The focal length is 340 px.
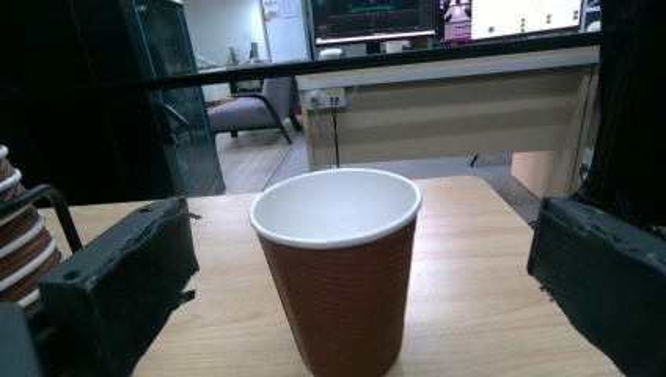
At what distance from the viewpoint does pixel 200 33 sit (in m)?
4.232

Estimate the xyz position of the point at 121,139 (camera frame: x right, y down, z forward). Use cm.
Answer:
(-84.5, -19.8, 136.5)

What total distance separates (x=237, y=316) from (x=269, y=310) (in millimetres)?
24

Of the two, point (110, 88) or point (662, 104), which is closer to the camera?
point (662, 104)

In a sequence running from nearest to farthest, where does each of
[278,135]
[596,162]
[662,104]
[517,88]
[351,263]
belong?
1. [351,263]
2. [662,104]
3. [596,162]
4. [517,88]
5. [278,135]

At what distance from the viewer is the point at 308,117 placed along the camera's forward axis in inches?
59.60

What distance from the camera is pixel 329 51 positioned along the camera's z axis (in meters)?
1.760

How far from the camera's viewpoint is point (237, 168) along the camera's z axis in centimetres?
281.2

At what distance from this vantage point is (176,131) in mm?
1657

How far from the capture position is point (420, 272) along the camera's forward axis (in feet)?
0.947

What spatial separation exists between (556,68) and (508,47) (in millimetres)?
450

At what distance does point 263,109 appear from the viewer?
3.272 meters

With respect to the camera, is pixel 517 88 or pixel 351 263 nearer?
pixel 351 263

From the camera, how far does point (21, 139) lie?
121.5cm

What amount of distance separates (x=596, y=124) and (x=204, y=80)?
1541 mm

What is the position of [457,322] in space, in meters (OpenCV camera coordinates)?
(0.086, 0.092, 0.233)

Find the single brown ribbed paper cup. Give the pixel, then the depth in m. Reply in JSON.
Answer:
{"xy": [336, 266], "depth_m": 0.145}

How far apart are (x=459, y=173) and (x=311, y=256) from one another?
7.442ft
